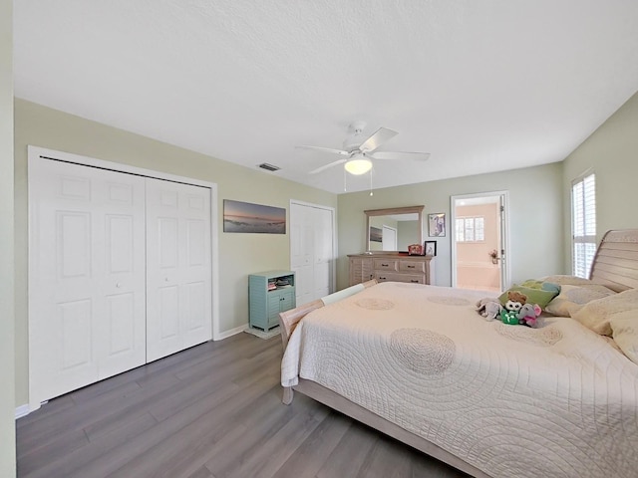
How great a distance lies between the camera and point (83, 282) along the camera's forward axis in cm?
204

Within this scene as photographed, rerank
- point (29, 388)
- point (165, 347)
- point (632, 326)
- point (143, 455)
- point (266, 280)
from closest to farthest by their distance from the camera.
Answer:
1. point (632, 326)
2. point (143, 455)
3. point (29, 388)
4. point (165, 347)
5. point (266, 280)

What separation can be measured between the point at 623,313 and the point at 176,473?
251 cm

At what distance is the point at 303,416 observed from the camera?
170 cm

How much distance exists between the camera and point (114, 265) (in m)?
2.21

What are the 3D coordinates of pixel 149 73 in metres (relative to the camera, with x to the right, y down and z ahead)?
(-1.10, -1.08, 1.49)

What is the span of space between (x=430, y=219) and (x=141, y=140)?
171 inches

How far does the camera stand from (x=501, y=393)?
3.50 ft

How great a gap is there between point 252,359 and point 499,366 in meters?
2.23

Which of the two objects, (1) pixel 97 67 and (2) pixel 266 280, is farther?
(2) pixel 266 280

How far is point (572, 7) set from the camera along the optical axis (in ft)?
3.50

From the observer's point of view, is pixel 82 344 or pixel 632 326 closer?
pixel 632 326

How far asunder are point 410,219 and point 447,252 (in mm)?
875

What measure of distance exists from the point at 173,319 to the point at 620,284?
3980 mm

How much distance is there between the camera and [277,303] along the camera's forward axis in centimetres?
335

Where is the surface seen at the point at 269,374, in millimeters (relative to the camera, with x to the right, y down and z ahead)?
(-480, 1323, 2229)

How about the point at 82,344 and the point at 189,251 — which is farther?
the point at 189,251

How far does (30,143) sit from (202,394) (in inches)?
95.4

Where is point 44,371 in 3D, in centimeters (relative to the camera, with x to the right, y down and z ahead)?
(-220, 107, 183)

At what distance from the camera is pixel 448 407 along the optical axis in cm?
119

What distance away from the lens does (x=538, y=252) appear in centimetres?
340

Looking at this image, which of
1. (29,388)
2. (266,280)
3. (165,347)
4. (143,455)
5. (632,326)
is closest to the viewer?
(632,326)

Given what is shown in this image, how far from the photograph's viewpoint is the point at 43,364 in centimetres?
183
